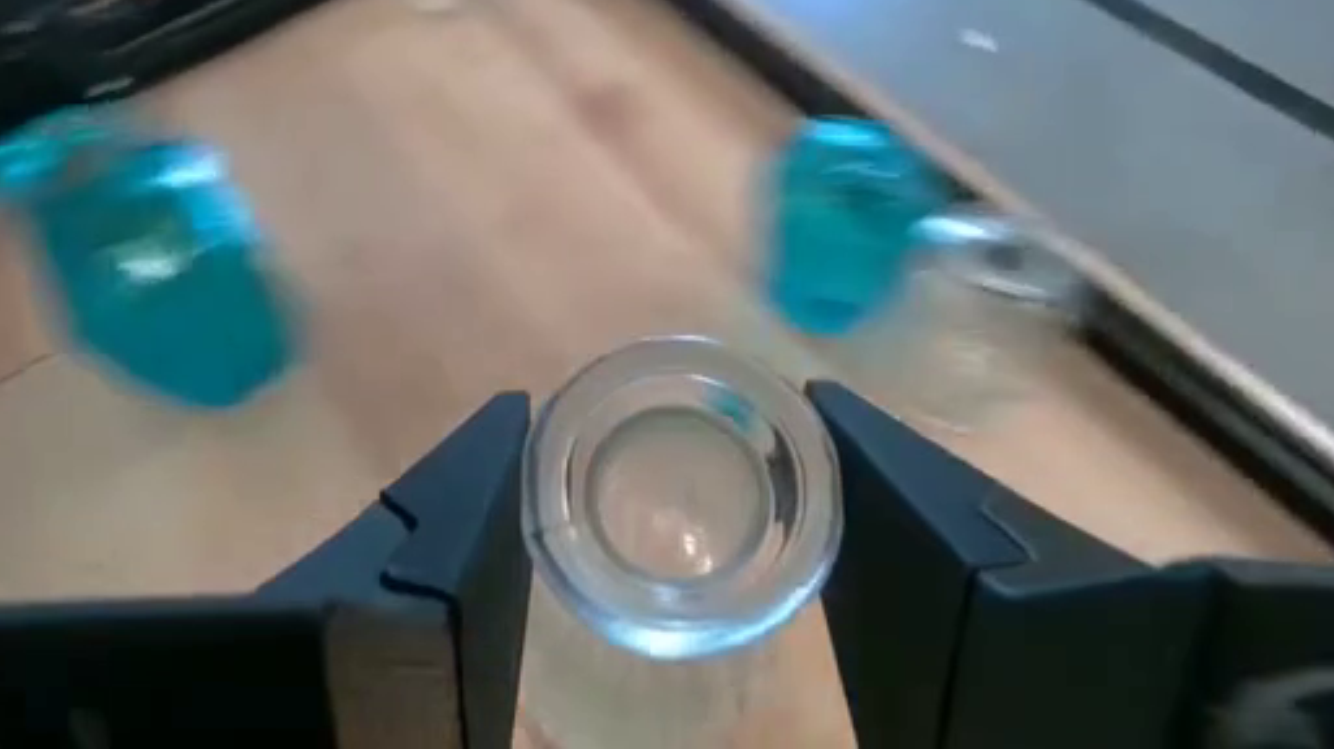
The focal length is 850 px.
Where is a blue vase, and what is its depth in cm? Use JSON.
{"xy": [126, 198], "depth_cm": 26.4}
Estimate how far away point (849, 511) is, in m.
0.08
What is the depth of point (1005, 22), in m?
1.78
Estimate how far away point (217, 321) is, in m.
0.30
